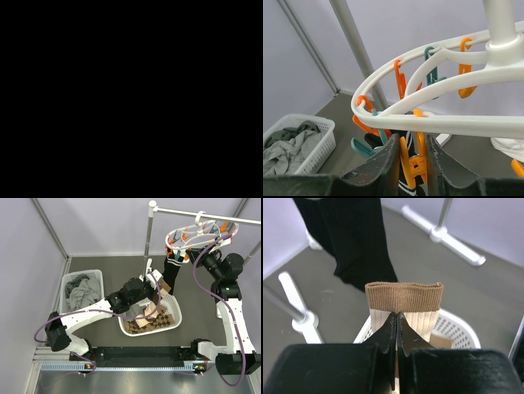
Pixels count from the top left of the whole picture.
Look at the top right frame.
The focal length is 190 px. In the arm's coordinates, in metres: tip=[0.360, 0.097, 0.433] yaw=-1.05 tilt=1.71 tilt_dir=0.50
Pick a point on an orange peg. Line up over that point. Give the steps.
Orange peg: pixel (418, 159)
Going straight down, the gripper lands at: (413, 138)
Gap right in the image ~ 0.001 m
Gap up in the image ~ -0.011 m
Image right, in the arm's axes = (cos(yaw), sin(yaw)) = (cos(-1.05), sin(-1.05)) = (0.498, -0.867)
Image up, in the arm's axes = (-sin(yaw), cos(yaw)) = (0.867, 0.498)
Move = gap right * image right + gap up * image up = 0.001 * (0.498, -0.867) + (-0.011) * (0.867, 0.498) = (-0.009, -0.006) m
Target = tip + move = (0.360, 0.097) + (-0.009, -0.006) = (0.351, 0.091) m
Length of the move = sqrt((-0.009)**2 + (-0.006)**2) = 0.011 m
Lined up before the move (within 0.02 m)? 0.011 < 0.02, so yes
